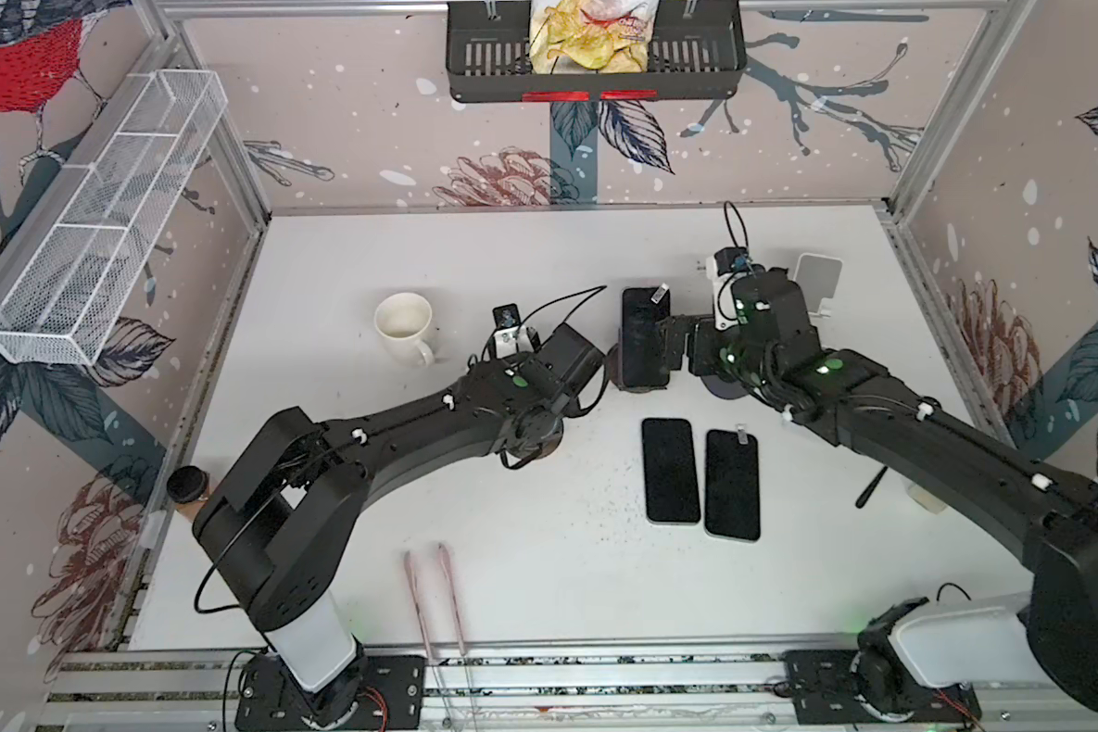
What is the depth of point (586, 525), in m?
0.87
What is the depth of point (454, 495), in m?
0.89
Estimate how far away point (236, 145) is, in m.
1.16
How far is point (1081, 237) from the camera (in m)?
0.84
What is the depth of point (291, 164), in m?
1.20
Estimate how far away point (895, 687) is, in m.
0.66
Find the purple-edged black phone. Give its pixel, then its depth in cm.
(639, 303), 94.4 cm
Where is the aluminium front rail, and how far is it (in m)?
(85, 693), 0.762 m
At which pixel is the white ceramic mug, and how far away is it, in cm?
(401, 319), 100.4 cm
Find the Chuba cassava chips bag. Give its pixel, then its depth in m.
(595, 7), 0.875 m
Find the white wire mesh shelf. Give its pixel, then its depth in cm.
(157, 122), 91.6 cm
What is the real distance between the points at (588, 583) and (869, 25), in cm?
88.5
